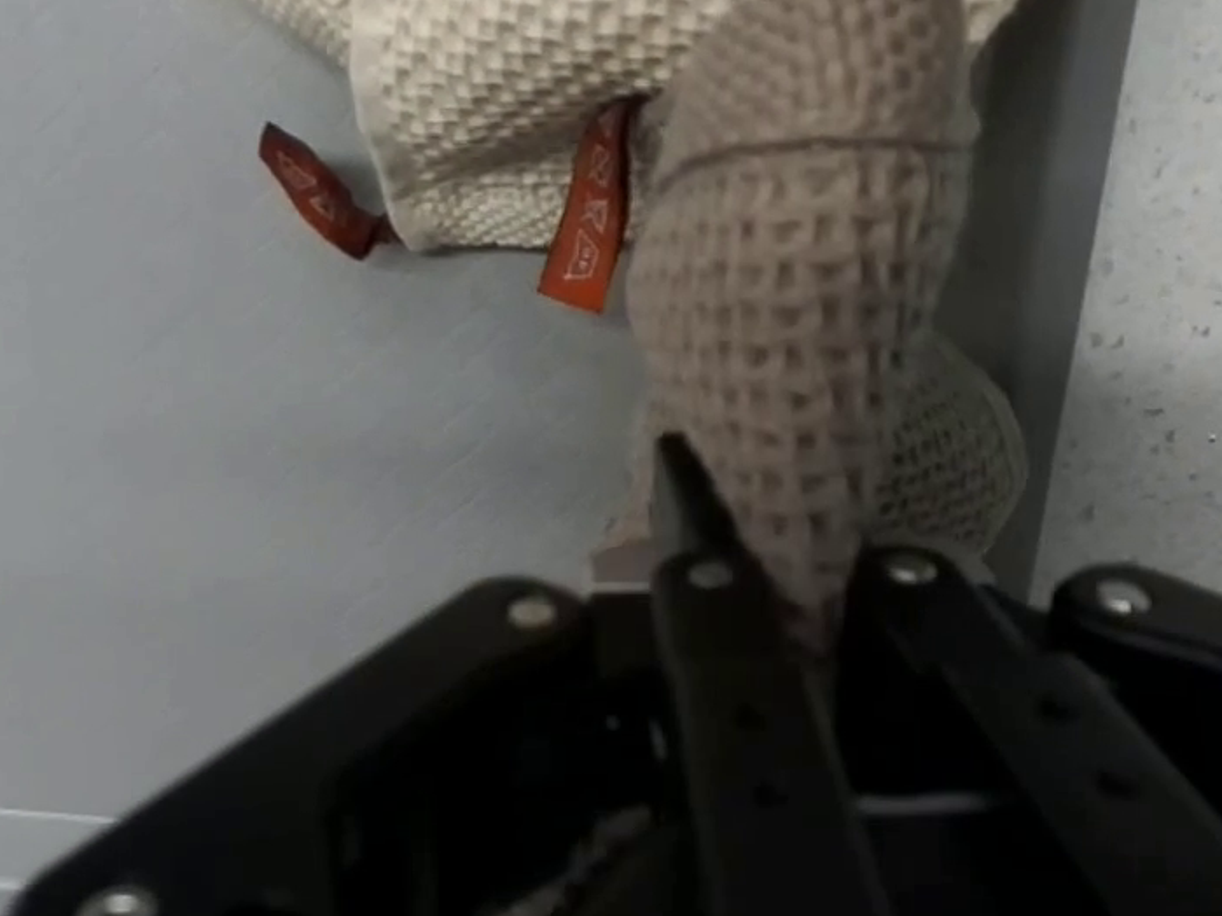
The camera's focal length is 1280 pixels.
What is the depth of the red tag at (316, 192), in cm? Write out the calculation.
Actual size ≈ 3.2 cm
Endpoints: (261, 141), (373, 246)
Size in the image = sqrt((373 - 261)^2 + (246 - 141)^2) = 154 px
Distance from the camera = focal length * actual size / size in the image = 1280 * 3.2 / 154 = 26.6 cm
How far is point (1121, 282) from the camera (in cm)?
27.1
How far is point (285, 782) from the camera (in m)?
0.096
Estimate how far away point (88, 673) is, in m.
0.310
